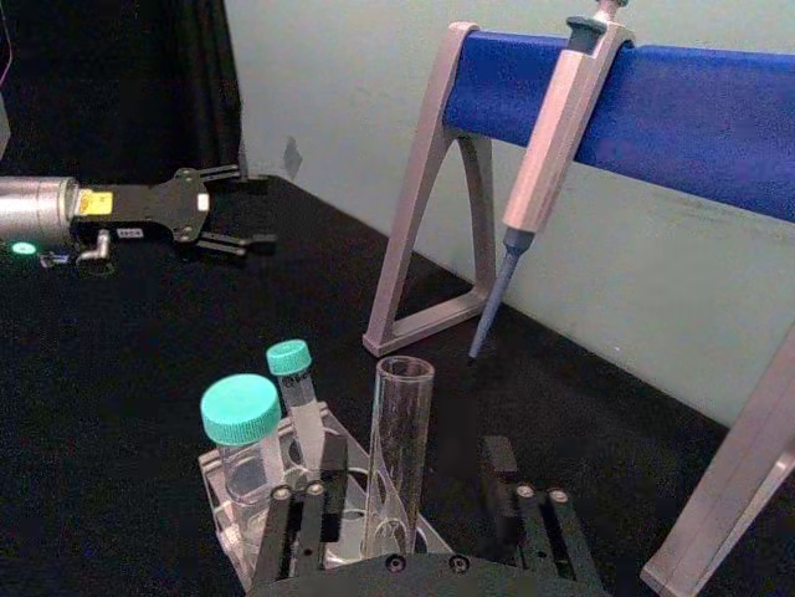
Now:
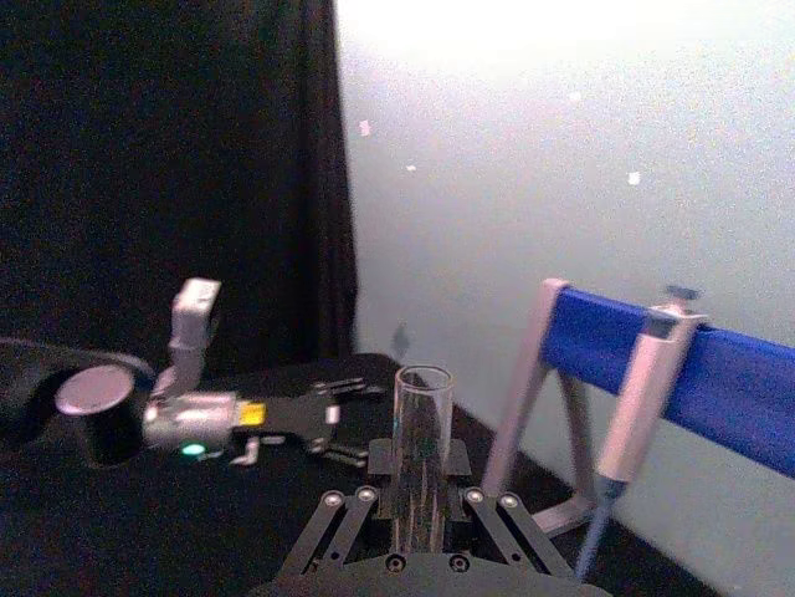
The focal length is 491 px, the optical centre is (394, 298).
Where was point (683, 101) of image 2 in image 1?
out of view
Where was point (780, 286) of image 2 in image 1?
[707, 19]
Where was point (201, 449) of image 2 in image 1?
[36, 248]
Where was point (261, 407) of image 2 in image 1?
[109, 195]
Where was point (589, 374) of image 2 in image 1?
[496, 128]
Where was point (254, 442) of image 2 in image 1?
[104, 235]
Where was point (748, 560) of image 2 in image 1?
[630, 321]
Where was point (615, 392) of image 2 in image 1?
[525, 140]
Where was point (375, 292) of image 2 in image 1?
[259, 103]
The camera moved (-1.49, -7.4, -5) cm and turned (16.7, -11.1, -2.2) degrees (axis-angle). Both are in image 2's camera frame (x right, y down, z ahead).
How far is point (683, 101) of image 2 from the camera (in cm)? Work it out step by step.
In image 1: out of view, so can't triangulate
Estimated depth ≈ 41.3 cm
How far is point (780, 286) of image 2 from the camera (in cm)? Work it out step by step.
In image 1: (707, 19)
Lens distortion: small
With the camera's turn undone = (707, 19) rotated by (-16.7, 11.1, 2.2) degrees = (820, 173)
Disparity in y = 173 − 286 = -113 px
Pixels from centre = 173 − 298 = -125 px
Depth = (focal length × move down − pixels from centre × move ahead) ÷ disparity = (491 × (-7.4) − (-125) × (-5)) ÷ (-113) = (-3633.4 − 625) ÷ (-113) = -4258.4 ÷ (-113) = 37.7 cm
